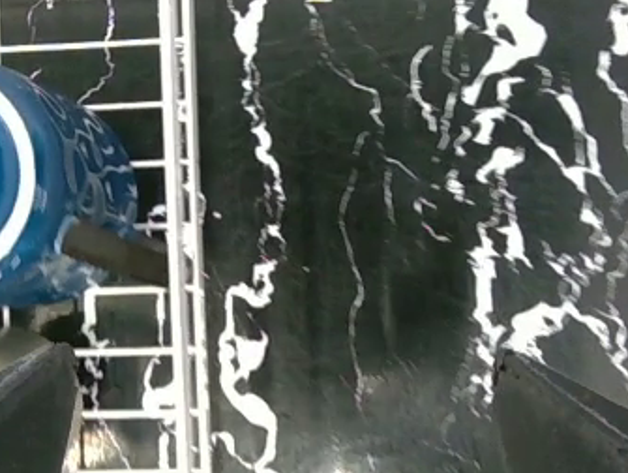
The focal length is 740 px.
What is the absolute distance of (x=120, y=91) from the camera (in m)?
0.358

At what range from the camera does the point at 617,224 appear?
34.9 cm

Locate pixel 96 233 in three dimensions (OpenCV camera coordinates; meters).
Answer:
(-0.073, -0.001, 0.243)

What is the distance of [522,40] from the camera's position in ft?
1.163

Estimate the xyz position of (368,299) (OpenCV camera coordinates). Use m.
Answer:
(0.026, 0.030, 0.351)

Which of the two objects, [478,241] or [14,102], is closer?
[14,102]

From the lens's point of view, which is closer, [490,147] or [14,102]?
[14,102]

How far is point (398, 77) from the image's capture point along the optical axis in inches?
13.99

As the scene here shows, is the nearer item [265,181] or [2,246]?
[2,246]

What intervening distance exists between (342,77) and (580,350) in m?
0.171

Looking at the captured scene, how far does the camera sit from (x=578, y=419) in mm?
105

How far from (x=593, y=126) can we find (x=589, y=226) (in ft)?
0.153

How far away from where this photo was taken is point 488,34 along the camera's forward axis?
0.355m

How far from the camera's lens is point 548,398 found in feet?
0.387

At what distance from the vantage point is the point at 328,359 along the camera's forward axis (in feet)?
1.148

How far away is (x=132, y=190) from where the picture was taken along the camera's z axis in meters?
0.314

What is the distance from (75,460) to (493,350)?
0.209m

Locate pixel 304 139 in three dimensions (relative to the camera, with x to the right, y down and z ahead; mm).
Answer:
(-5, -46, 355)

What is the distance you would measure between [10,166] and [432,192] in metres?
0.197

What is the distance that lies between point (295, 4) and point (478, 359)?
0.625ft

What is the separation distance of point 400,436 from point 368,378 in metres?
0.032
